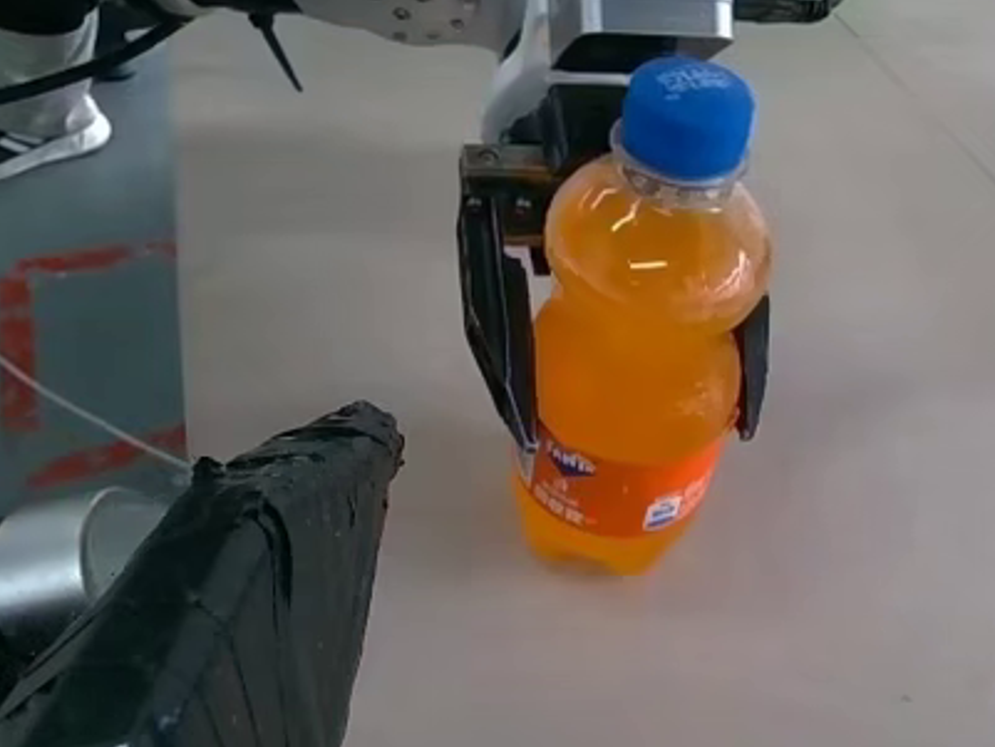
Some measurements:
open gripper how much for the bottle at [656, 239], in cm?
4.4 cm.
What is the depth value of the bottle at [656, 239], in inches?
8.5 in.
